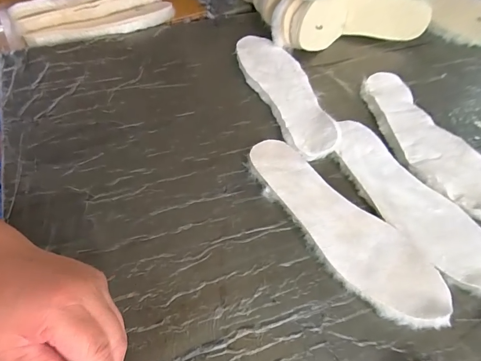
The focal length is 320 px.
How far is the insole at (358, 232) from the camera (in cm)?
38.4
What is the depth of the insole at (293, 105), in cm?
50.6
